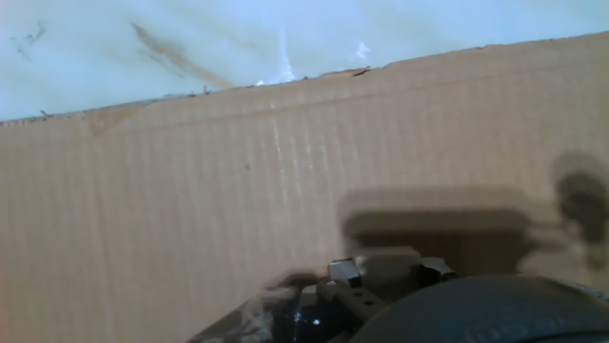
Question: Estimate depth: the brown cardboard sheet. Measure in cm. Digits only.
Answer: 22.9

